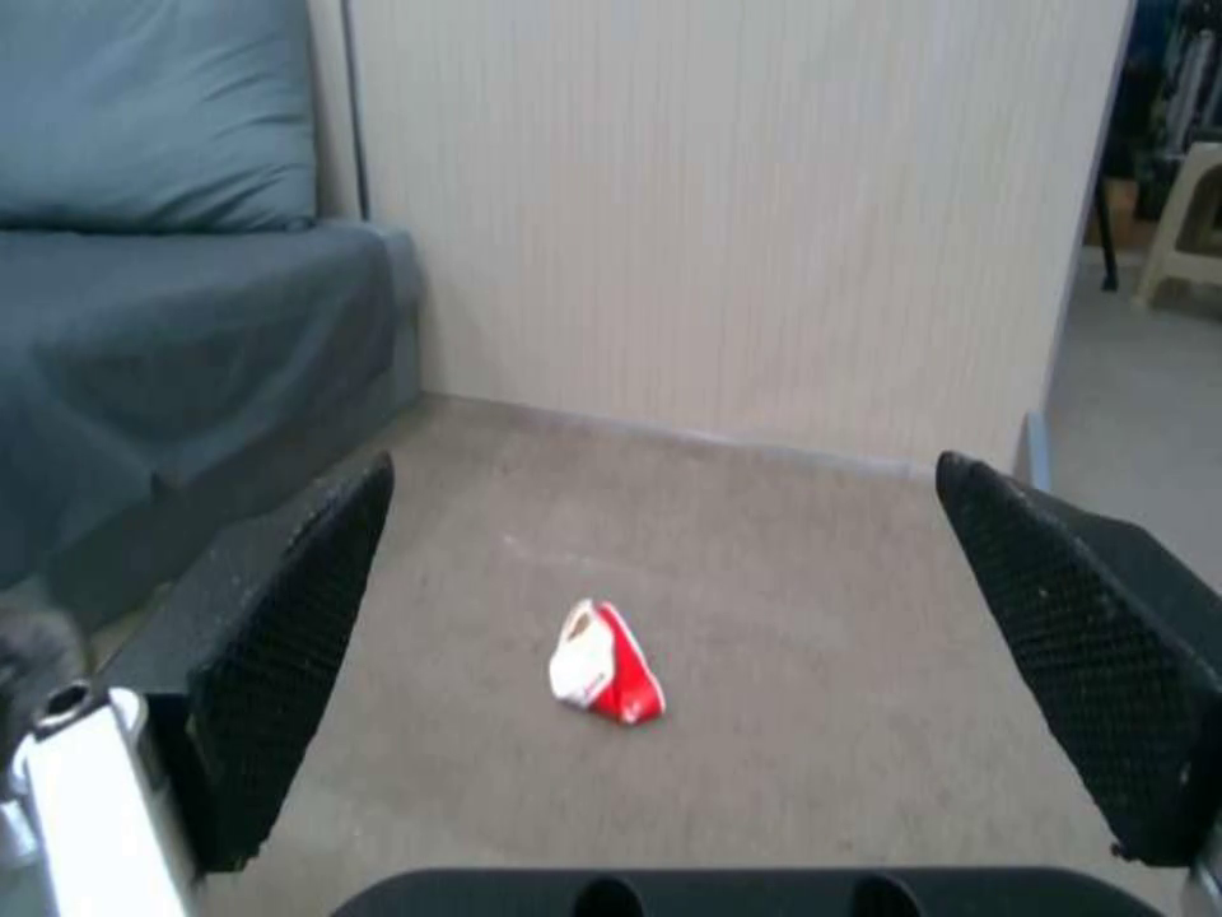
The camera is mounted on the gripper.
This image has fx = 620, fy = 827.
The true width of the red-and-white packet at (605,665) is 126mm.
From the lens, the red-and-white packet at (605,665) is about 714mm away.
